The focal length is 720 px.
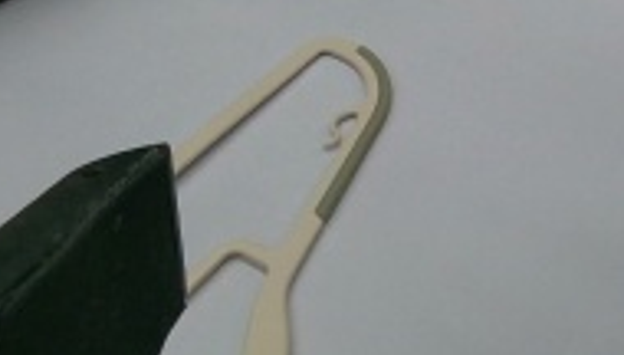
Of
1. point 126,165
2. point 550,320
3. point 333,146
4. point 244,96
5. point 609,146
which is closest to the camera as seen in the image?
point 126,165

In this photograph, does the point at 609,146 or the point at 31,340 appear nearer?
the point at 31,340

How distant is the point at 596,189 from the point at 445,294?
0.080m

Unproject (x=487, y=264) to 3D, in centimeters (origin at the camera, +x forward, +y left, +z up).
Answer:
(26.1, -6.5, -3.2)

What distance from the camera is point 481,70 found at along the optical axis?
1.138ft

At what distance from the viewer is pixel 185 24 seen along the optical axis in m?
0.424

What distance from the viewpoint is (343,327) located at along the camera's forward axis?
25.5cm

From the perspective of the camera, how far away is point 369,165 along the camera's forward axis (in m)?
0.311

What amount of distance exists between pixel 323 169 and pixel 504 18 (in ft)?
0.473

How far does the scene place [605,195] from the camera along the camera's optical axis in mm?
274

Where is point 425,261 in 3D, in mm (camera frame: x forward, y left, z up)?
(268, -43, -31)

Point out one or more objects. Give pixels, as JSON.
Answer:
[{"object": "flat hanger", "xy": [280, 264]}]

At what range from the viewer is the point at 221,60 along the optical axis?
0.389 metres

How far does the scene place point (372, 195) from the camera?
0.297 metres

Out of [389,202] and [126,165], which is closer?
[126,165]

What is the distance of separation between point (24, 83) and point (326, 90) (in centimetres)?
16.4

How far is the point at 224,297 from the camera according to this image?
0.274 meters

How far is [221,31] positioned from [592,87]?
0.207 metres
